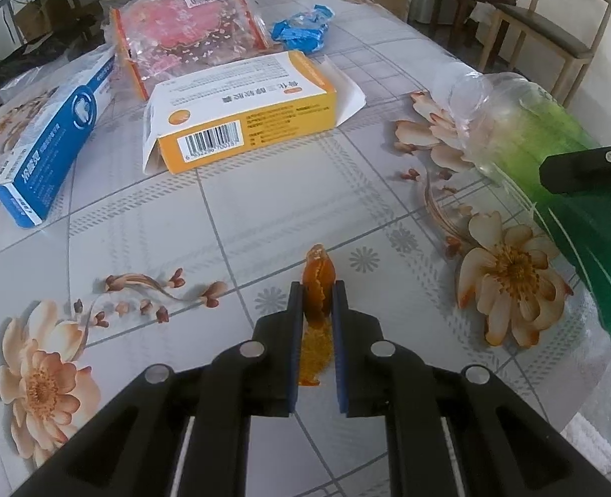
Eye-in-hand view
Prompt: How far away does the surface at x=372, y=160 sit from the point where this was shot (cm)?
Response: 18.7

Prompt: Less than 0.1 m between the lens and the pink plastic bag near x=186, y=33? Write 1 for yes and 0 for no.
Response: 0

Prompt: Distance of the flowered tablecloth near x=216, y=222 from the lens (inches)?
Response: 6.5

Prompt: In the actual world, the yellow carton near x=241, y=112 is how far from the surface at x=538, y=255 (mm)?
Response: 202

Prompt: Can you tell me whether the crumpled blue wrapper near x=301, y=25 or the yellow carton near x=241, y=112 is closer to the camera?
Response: yellow carton

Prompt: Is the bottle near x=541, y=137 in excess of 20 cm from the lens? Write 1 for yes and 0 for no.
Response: 0

